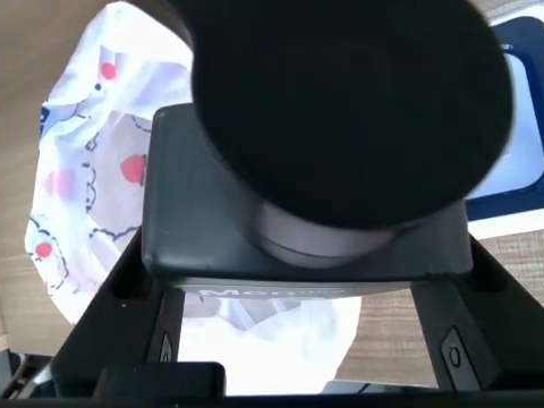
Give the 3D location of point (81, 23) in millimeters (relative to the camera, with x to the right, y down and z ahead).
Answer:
(-203, -192, 383)

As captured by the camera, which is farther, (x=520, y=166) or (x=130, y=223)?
(x=130, y=223)

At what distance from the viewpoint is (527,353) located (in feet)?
0.230

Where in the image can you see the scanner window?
(532, 125)

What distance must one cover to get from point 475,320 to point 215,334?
28.2 cm

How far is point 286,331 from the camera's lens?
28.9 centimetres

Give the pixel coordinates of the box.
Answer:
(292, 245)

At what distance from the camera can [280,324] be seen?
0.969 ft

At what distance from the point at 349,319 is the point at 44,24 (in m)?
0.449

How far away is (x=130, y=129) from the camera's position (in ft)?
1.101

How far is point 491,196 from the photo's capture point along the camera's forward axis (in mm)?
186

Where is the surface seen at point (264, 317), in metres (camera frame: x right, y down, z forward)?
(-0.007, 0.095, 0.311)

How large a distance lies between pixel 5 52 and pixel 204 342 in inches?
16.85

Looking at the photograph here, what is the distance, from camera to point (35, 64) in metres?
0.418

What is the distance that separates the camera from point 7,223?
46.4cm

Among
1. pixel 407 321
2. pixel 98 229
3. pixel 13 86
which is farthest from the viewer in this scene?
pixel 13 86

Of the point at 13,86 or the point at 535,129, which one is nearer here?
the point at 535,129

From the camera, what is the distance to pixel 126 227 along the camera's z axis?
0.355m

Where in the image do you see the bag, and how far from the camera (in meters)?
(78, 204), 0.309 meters

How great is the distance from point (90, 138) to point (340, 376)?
11.18 inches
